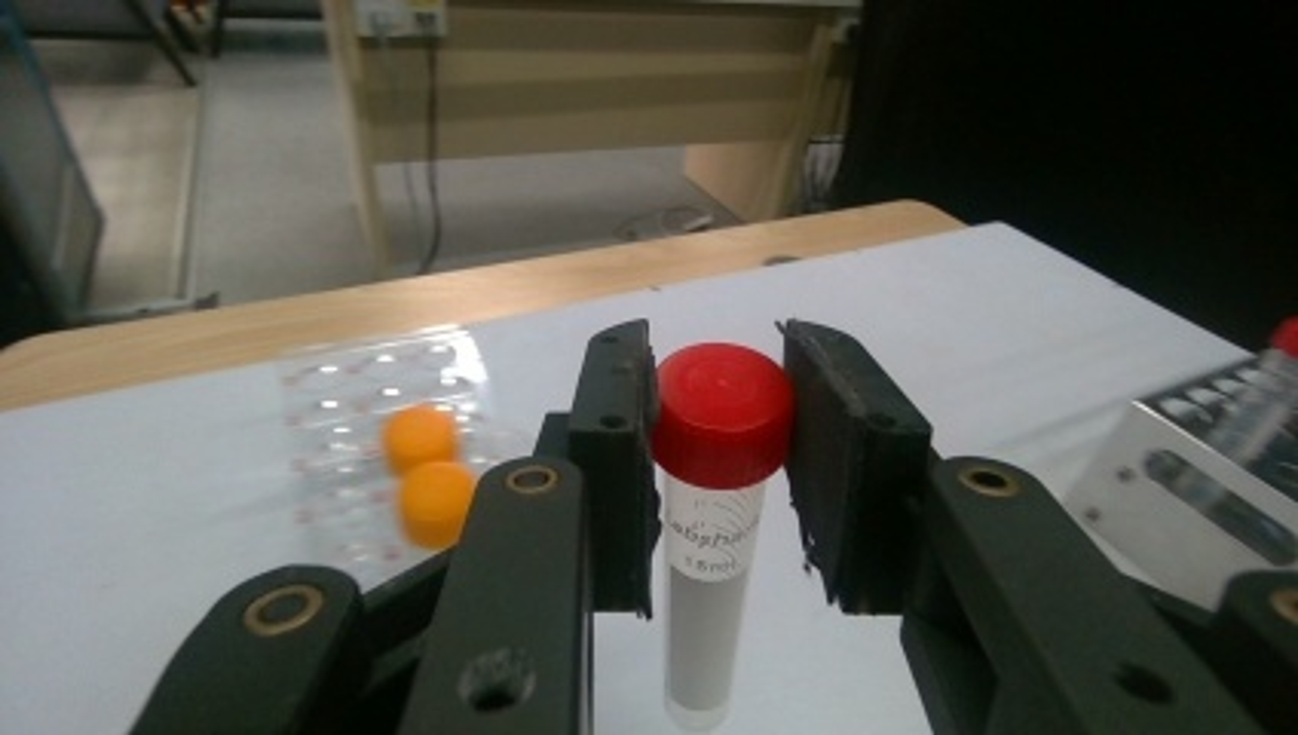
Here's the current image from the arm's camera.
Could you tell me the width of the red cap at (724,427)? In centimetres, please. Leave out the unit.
1.9

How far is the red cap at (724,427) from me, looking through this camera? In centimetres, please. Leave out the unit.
9.7

